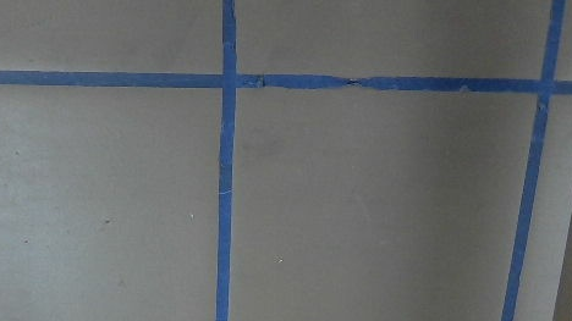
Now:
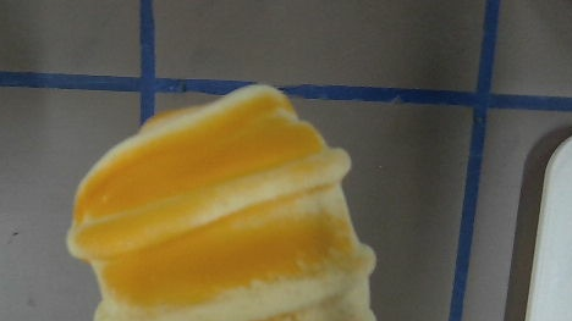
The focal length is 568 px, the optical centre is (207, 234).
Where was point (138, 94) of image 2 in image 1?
[220, 90]
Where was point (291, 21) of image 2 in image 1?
[365, 17]
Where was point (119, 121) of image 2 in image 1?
[202, 116]
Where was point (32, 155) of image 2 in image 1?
[122, 149]
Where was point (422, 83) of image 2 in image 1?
[488, 73]
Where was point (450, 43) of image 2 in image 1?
[516, 34]
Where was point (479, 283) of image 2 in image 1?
[536, 260]
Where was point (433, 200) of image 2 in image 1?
[495, 183]
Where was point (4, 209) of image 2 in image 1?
[96, 199]
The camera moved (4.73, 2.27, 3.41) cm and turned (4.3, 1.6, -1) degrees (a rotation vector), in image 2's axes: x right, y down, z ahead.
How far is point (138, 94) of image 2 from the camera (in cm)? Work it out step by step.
Match in image 1: (220, 90)
Lens distortion: small
Without the rotation = (220, 90) rotated by (-4.3, -1.6, 1) degrees = (206, 135)
Disparity in x = 206 - 138 = 68 px
Pixels from centre = 206 - 207 = -1 px
Depth = (focal length · move right - pixels from centre · move ahead) / disparity = (568 · 4.73 - (-1) · 3.41) / 68 = (2686.64 - (-3.41)) / 68 = 2690.05 / 68 = 39.6 cm
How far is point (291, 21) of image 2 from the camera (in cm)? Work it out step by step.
Match in image 1: (365, 17)
Lens distortion: small
Without the rotation = (365, 17) rotated by (-4.3, -1.6, 1) degrees = (348, 68)
Disparity in x = 348 - 291 = 57 px
Pixels from centre = 348 - 207 = 141 px
Depth = (focal length · move right - pixels from centre · move ahead) / disparity = (568 · 4.73 - 141 · 3.41) / 57 = (2686.64 - 480.81) / 57 = 2205.83 / 57 = 38.7 cm
